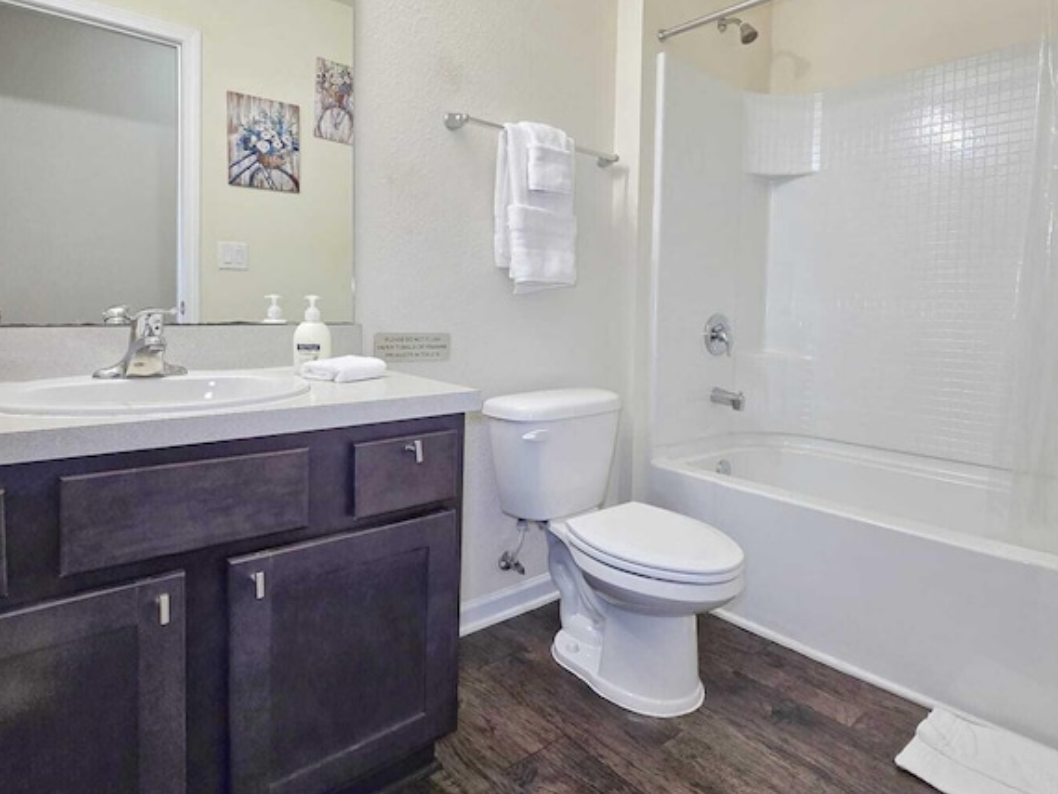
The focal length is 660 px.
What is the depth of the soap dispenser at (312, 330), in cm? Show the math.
Endpoints: (309, 295), (314, 361)
True span ≈ 15.8 cm
Span in pixels = √((314 − 309)² + (361 − 295)²) = 66 px
Distance = focal length × true span ÷ span in pixels = 660 × 15.8 ÷ 66 = 158.0 cm
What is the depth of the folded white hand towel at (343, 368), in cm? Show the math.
Endpoints: (300, 374), (386, 365)
True span ≈ 19.1 cm
Span in pixels = √((386 − 300)² + (374 − 365)²) = 86 px
Distance = focal length × true span ÷ span in pixels = 660 × 19.1 ÷ 86 = 146.6 cm
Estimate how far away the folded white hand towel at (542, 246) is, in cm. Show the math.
Endpoints: (547, 202), (546, 289)
True span ≈ 27.0 cm
Span in pixels = √((547 − 546)² + (289 − 202)²) = 87 px
Distance = focal length × true span ÷ span in pixels = 660 × 27.0 ÷ 87 = 204.8 cm
